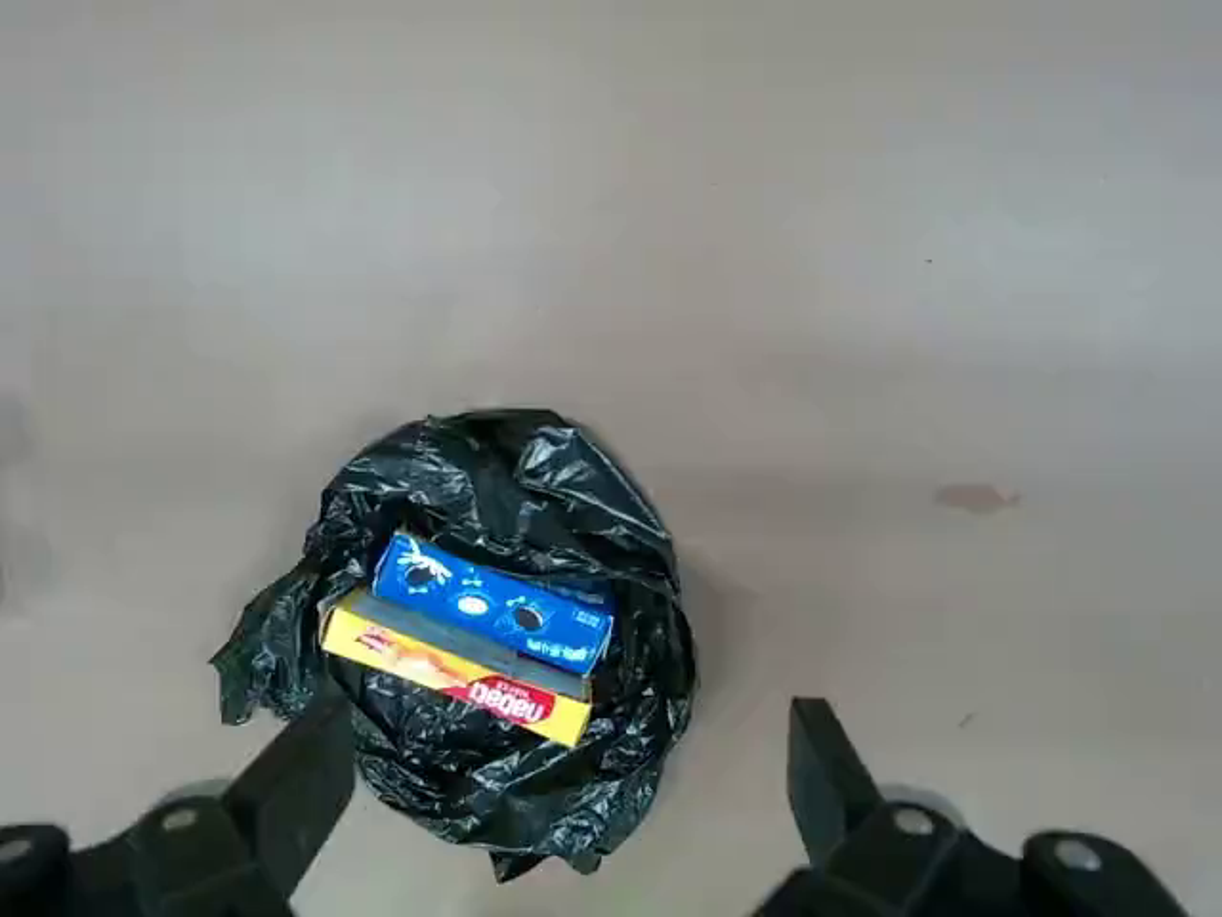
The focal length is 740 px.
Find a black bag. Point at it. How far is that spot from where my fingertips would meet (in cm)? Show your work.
Where the fingertips would meet: pixel (575, 709), depth ~ 15.6 cm
Black bag: pixel (516, 491), depth ~ 49.9 cm
Forward = object depth - fingertip depth = 49.9 - 15.6 = 34.3 cm
Right of the fingertips ~ -5.7 cm
Down from the fingertips ~ -3.5 cm
Total distance = sqrt(forward**2 + right**2 + down**2) = sqrt(34.3**2 + (-5.7)**2 + (-3.5)**2) = 34.9 cm
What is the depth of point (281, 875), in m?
0.116
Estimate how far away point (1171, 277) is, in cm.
56.2
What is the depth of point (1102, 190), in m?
0.546
